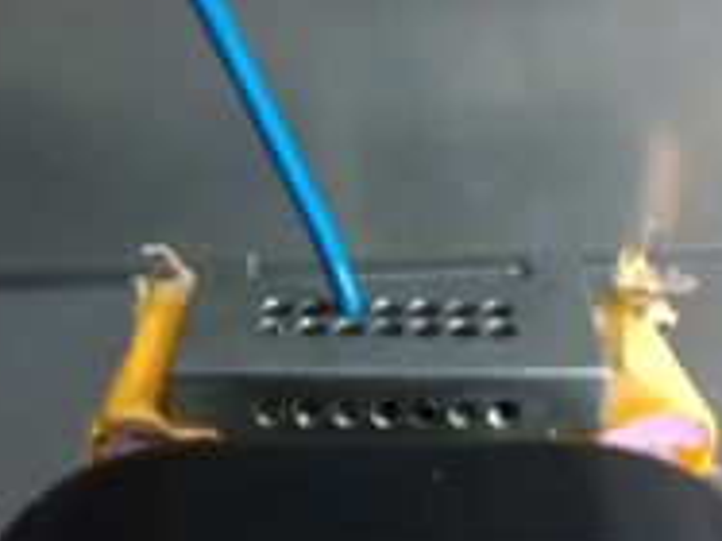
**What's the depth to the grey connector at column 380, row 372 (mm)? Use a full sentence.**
The depth of the grey connector at column 380, row 372 is 109 mm.

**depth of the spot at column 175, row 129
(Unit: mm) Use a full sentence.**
The camera sees the spot at column 175, row 129 at a depth of 242 mm.

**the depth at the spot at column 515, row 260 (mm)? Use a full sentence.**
The spot at column 515, row 260 has a depth from the camera of 231 mm.

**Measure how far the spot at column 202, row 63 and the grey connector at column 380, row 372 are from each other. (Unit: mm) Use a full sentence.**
The actual distance between the spot at column 202, row 63 and the grey connector at column 380, row 372 is close to 143 mm.

